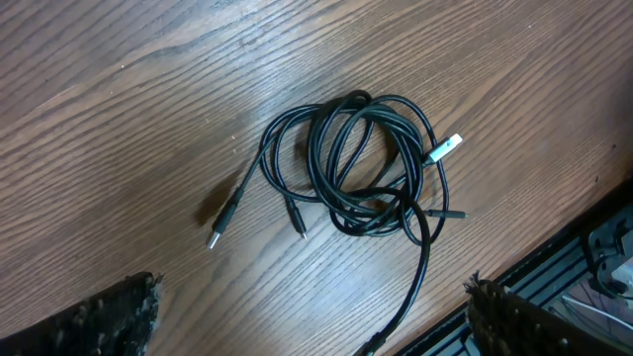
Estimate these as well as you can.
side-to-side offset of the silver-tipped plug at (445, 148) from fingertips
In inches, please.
About 4.0 in to the right.
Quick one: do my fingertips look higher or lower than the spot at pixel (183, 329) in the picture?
In the picture, the fingertips appear higher than the spot at pixel (183, 329).
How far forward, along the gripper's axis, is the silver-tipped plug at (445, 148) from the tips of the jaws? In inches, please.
About 6.6 in, forward only.
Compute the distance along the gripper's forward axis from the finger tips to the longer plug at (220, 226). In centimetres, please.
12.9 cm along the approach axis.
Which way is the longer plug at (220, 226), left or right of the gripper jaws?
I'm going with left.
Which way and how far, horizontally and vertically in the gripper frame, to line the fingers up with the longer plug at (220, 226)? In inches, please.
It's 2.8 in to the left and 2.6 in down in the gripper's frame.
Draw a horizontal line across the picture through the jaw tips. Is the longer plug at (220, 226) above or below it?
In the picture, the longer plug at (220, 226) is above the jaw tips.
